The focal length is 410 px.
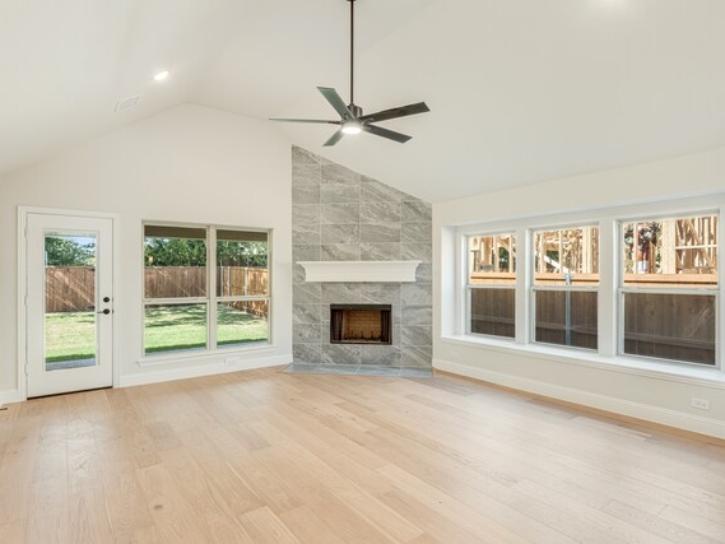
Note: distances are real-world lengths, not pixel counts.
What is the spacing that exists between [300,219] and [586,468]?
16.1ft

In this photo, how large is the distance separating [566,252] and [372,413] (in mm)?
3010

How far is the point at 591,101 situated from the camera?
11.3ft

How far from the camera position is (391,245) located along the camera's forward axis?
20.4 ft

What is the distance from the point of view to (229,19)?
3345 millimetres

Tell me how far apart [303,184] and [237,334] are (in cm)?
253

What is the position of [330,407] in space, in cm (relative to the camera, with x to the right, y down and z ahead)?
(-34, 144, 437)

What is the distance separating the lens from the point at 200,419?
3991 mm

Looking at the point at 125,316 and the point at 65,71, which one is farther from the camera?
the point at 125,316

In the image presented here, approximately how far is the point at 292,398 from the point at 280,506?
220 cm

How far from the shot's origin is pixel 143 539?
2184 millimetres

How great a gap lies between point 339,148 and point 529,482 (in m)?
4.71

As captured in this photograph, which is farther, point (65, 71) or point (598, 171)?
point (598, 171)

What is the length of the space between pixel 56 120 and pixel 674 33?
481 centimetres

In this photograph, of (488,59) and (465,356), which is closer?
(488,59)

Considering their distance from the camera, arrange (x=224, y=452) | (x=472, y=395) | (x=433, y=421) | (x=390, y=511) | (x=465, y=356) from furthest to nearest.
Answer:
(x=465, y=356) > (x=472, y=395) > (x=433, y=421) > (x=224, y=452) > (x=390, y=511)

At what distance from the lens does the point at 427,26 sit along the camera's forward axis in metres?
3.50

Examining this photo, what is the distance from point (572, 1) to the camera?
2.79 m

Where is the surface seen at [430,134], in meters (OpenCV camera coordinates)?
(0.77, -1.56, 4.67)

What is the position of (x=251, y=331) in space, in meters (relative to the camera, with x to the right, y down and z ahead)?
(-1.71, 0.92, 6.32)

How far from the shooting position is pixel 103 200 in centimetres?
501

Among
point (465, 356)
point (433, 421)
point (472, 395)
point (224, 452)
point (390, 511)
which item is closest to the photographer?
point (390, 511)

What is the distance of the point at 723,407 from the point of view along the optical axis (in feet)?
11.4
